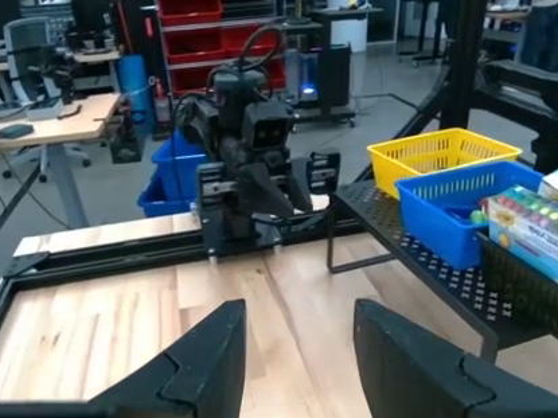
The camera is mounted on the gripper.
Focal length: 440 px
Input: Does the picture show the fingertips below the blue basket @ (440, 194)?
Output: Yes.
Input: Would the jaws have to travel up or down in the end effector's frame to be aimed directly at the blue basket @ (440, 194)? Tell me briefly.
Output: Go down.
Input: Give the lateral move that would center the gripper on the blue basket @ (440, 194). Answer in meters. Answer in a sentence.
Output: The side-to-side move that centers the gripper on the blue basket @ (440, 194) is 0.18 m right.
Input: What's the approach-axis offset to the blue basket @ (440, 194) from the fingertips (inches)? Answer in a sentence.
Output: Measured along the approach axis, the fingertips are short of the blue basket @ (440, 194) by 15 in.
